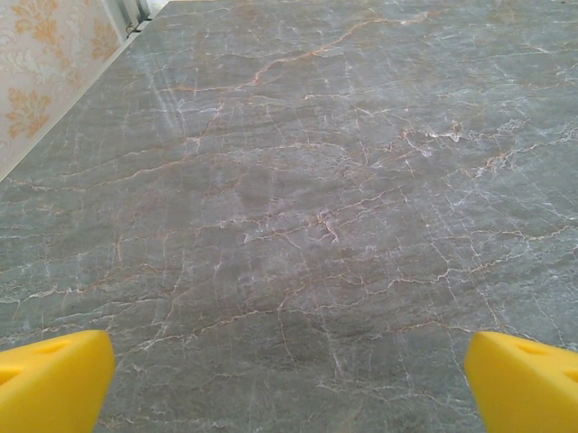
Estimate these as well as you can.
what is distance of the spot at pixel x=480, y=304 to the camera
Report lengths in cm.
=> 16.2cm
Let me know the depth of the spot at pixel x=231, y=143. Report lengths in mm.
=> 247mm
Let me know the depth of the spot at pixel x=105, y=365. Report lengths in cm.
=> 9.1cm
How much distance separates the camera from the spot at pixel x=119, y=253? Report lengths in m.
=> 0.197m
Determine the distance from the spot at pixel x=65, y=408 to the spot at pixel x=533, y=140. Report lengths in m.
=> 0.268m
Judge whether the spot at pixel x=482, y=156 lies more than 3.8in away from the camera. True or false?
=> true
